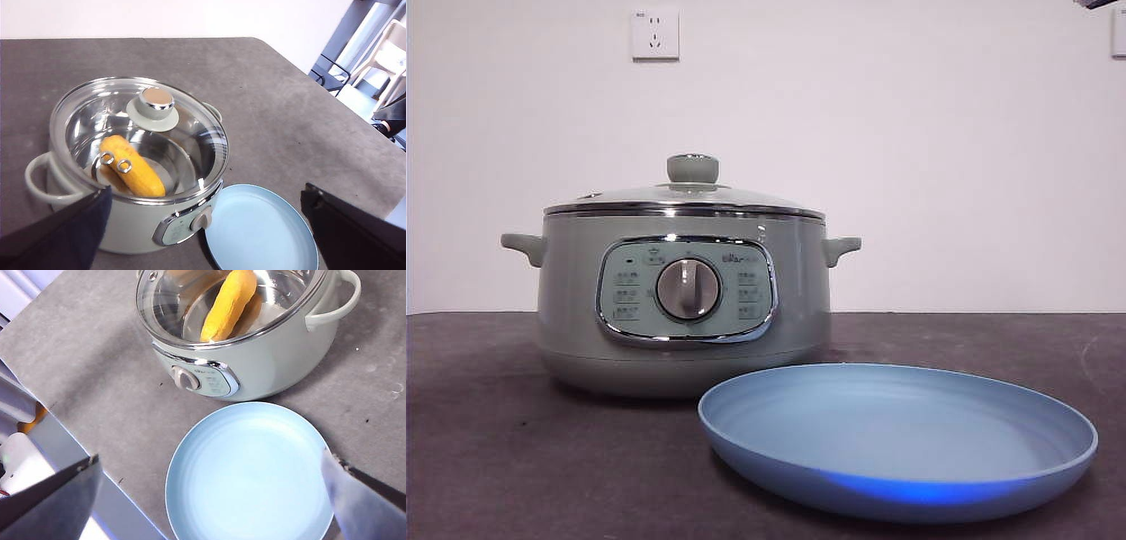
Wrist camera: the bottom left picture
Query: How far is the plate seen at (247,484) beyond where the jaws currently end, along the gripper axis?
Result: 21.0 cm.
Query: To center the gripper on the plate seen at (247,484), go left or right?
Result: Right.
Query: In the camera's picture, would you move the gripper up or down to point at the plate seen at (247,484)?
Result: Down.
